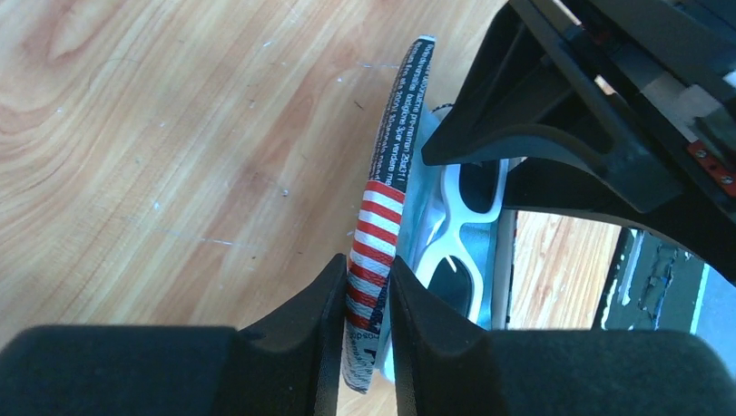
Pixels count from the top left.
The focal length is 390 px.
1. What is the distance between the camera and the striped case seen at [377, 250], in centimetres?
13.9 cm
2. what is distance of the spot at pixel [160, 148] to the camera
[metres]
0.169 m
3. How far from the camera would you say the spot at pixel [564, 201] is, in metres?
0.175 m
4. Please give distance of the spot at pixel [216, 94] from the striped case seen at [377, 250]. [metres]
0.109 m
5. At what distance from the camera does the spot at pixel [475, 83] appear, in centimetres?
17.3 cm
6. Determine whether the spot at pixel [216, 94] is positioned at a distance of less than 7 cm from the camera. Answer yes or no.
No
